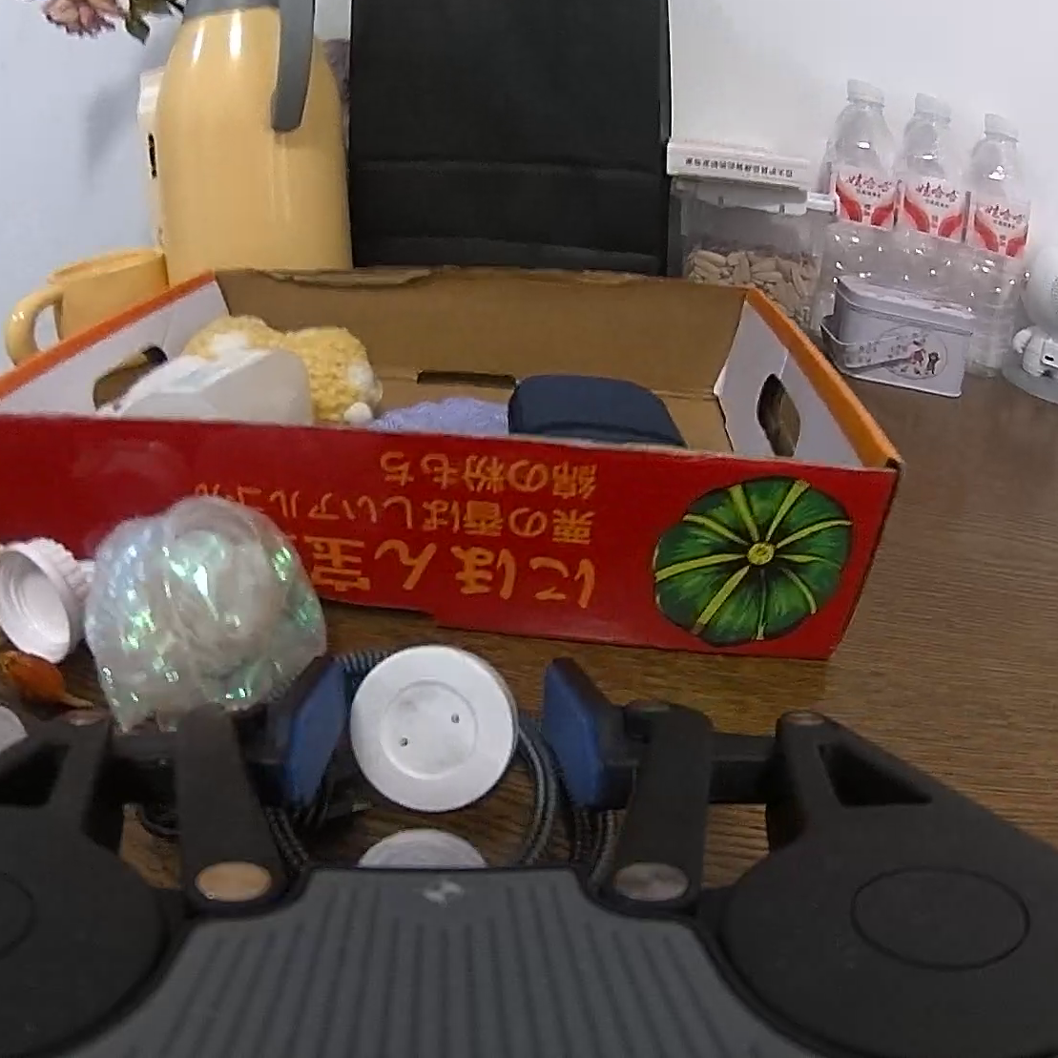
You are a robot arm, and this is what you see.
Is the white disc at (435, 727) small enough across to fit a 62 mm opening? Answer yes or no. yes
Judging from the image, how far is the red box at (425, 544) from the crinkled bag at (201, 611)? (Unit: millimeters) 72 mm
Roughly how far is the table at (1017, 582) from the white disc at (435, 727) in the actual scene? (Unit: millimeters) 268 mm
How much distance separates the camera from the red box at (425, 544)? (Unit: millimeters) 207 mm
